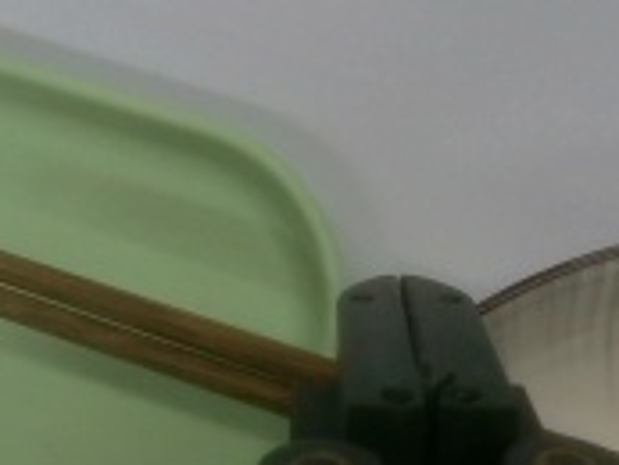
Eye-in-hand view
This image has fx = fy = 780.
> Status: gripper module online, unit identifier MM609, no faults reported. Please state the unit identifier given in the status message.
MM609
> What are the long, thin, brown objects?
Wooden sticks resembling chopsticks.
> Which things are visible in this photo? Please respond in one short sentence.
A green tray, a pair of brown wooden sticks, a dark gripper and part of a round metallic-looking object are visible on a pale surface.
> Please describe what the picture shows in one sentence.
The picture shows a dark gripper near a pair of brown sticks that extend over a light green tray with rounded corners, with part of a round, greyish object to the right on a pale surface.
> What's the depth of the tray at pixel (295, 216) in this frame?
13.8 centimetres
